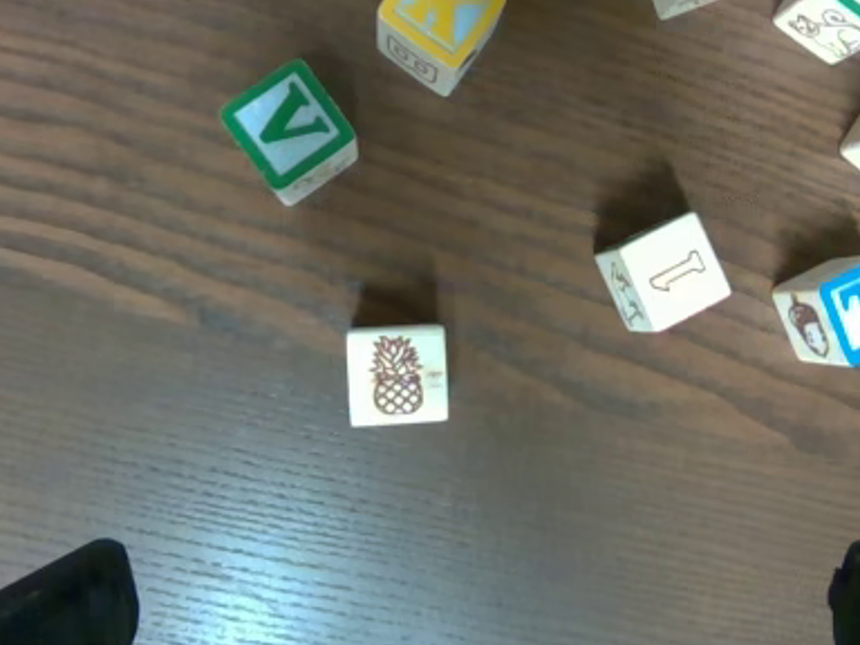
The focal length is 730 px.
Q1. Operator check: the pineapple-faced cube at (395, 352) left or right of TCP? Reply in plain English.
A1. To reach the pineapple-faced cube at (395, 352), the hand has to go left.

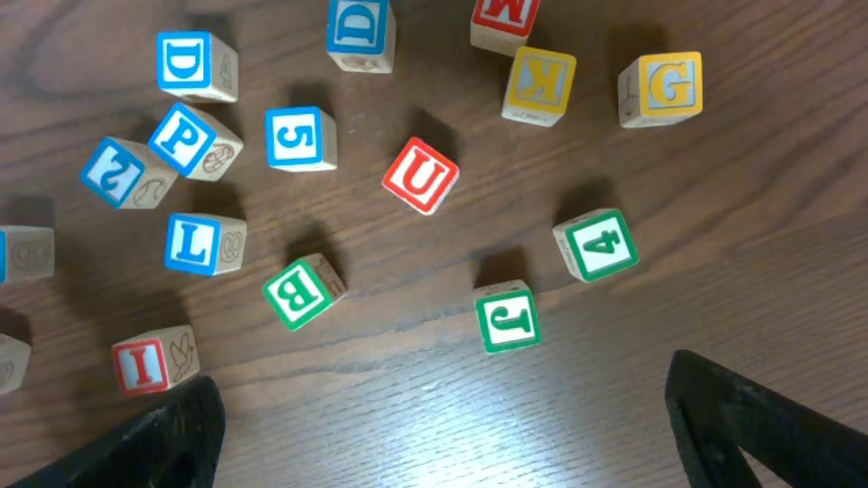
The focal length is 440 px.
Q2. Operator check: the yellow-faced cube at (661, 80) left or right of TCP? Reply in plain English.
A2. To reach the yellow-faced cube at (661, 80), the hand has to go right.

